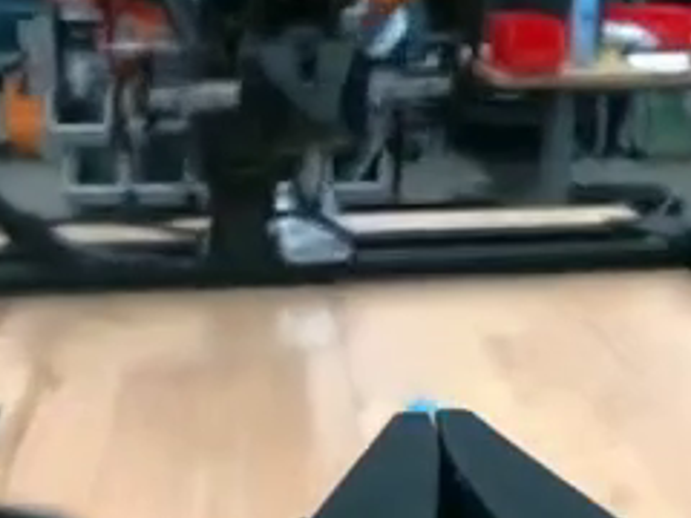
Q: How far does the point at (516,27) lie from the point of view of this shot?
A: about 238cm
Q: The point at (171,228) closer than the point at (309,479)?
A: nope
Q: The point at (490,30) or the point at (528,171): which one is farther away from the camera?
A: the point at (528,171)
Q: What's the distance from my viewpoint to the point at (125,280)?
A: about 72cm
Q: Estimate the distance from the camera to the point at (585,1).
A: about 246cm
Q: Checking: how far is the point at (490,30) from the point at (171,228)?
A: about 188cm
